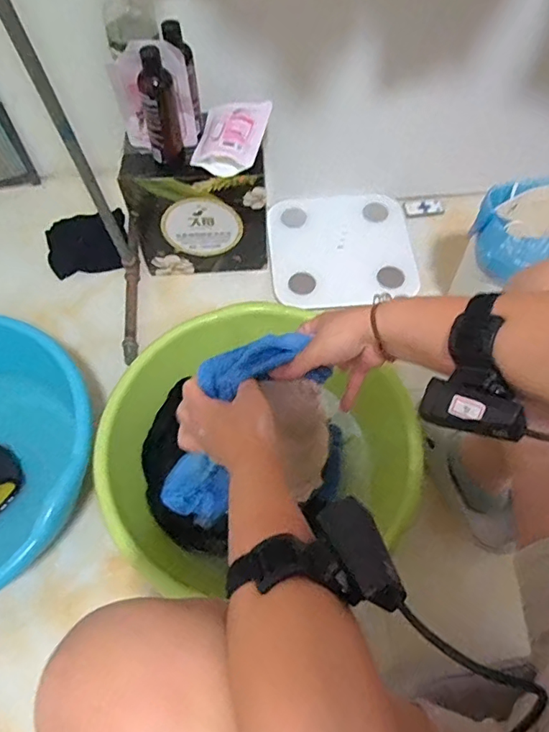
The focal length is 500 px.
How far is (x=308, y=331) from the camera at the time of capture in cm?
52.1

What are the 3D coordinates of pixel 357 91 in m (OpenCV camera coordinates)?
(0.186, -0.616, 1.132)

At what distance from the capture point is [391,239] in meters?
1.069

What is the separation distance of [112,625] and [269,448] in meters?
0.168

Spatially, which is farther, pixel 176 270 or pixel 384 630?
pixel 176 270

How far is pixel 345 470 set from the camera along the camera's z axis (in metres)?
0.823

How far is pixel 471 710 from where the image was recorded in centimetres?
45.8

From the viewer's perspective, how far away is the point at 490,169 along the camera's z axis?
1301 mm

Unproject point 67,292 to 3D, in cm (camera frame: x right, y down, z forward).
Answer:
(-41.8, -14.9, 101.7)

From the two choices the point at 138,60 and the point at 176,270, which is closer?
the point at 138,60

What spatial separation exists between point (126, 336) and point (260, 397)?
0.575 metres

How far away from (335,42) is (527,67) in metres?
0.423

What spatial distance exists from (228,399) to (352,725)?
0.933ft

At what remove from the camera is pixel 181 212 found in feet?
2.991

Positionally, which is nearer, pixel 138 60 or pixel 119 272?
pixel 138 60

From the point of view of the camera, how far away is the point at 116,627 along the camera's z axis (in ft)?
0.996

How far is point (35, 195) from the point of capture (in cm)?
117.0

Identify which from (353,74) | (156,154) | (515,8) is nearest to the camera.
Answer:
(156,154)

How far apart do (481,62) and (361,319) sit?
93.4 centimetres

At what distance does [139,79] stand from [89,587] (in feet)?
2.504

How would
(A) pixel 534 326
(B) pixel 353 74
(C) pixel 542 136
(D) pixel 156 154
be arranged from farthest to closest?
(C) pixel 542 136 > (B) pixel 353 74 > (D) pixel 156 154 > (A) pixel 534 326

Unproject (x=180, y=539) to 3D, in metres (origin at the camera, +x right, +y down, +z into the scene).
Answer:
(-0.148, 0.274, 0.797)

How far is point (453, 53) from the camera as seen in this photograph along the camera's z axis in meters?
1.041
